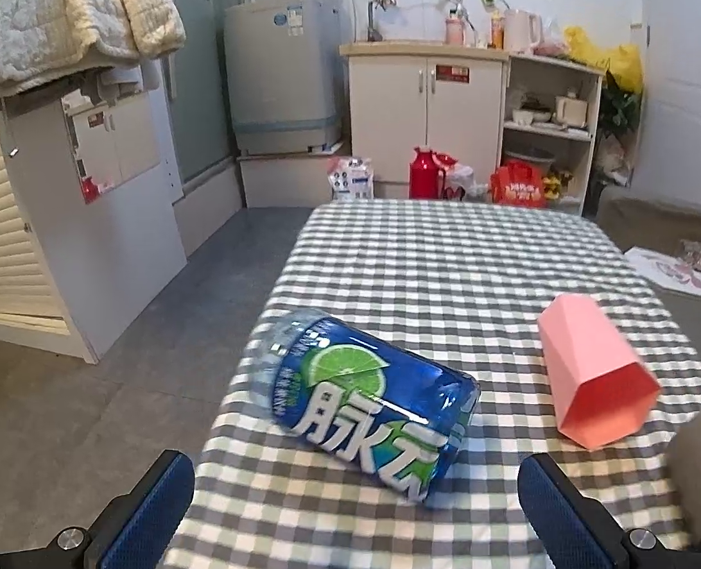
Depth of point (664, 146) from the viewer (metres)? Just the number.
Answer:
1.35
Say which is nearer to the lens: point (279, 516) or point (34, 399).
Answer:
point (279, 516)
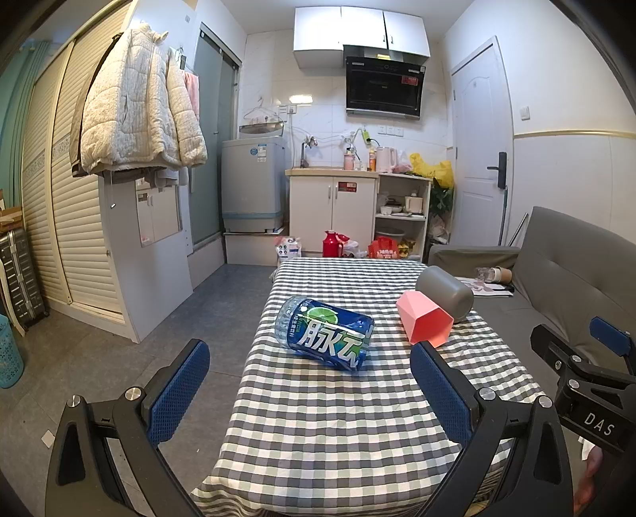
Depth of point (468, 264) from the viewer (metres)? Just the number.
Answer:
1.03
Say which is nearer to the lens: point (307, 219) or point (180, 257).
Answer:
point (180, 257)
